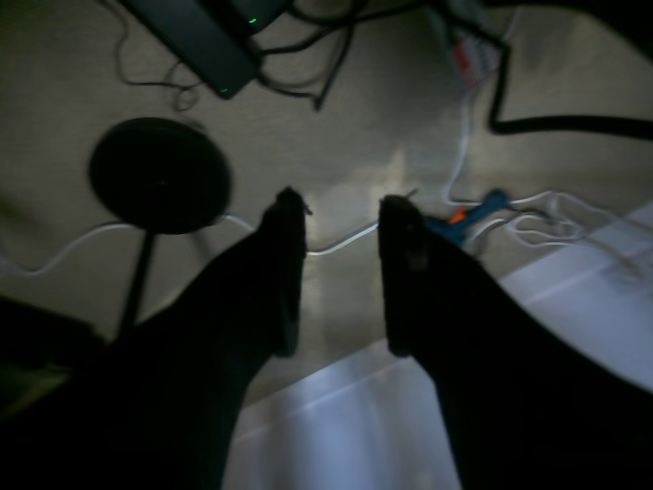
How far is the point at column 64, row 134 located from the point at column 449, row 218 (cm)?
76.7
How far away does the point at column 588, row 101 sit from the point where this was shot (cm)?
69.2
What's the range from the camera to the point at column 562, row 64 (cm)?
63.4
